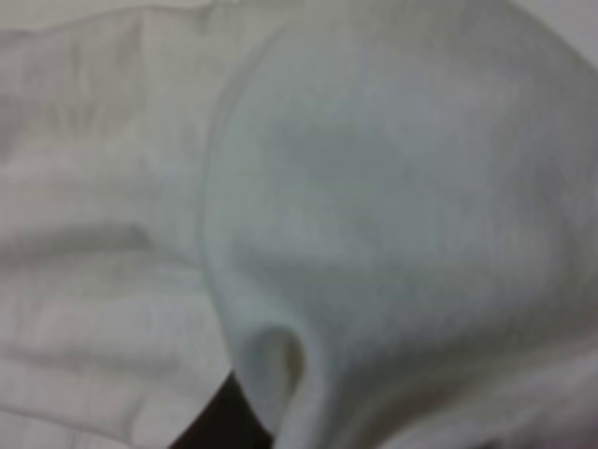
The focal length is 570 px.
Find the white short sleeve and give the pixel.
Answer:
(375,187)

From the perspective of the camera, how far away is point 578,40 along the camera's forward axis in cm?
18.9
